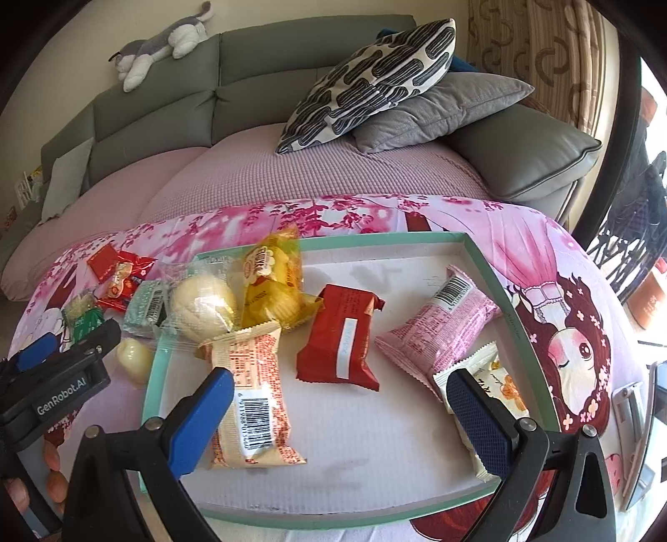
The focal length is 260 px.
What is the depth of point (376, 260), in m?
0.260
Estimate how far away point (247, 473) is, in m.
0.135
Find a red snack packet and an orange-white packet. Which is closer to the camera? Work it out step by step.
Red snack packet: at (334, 352), depth ≈ 16.7 cm
Orange-white packet: at (251, 435), depth ≈ 12.7 cm
Compare the depths: 12.7 < 16.7
Closer to the camera: orange-white packet
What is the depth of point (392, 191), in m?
0.368
